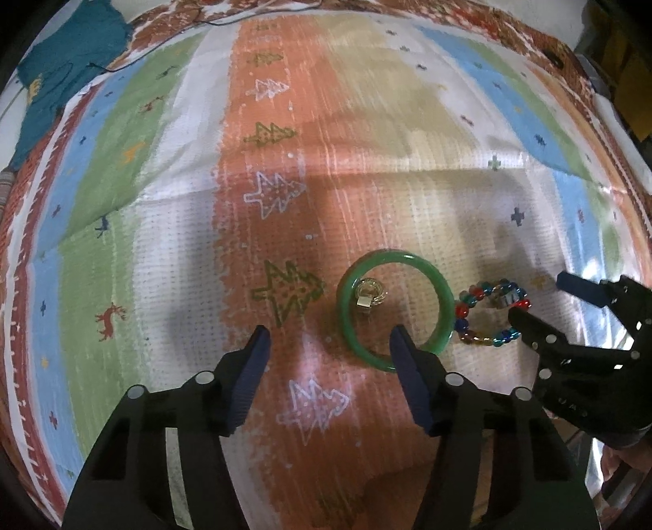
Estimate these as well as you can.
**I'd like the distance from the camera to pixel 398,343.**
10.2 cm.

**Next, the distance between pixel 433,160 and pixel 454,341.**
13.5 cm.

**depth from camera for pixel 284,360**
12.8 cm.

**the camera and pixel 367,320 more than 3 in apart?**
Yes.

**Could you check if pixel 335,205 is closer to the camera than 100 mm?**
No.

